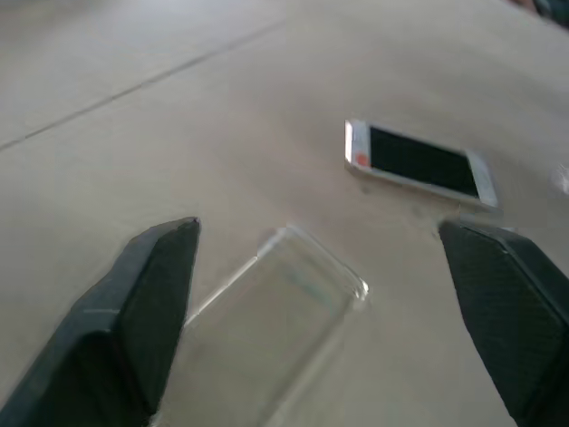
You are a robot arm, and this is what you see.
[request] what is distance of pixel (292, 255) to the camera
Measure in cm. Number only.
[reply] 20.6
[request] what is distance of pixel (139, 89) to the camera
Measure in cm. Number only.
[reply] 26.6
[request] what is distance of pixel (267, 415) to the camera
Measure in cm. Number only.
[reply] 15.1
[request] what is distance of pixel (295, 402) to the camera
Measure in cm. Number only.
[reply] 15.8
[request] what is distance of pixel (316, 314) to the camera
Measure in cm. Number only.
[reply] 18.7
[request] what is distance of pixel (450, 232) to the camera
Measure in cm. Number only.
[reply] 9.6
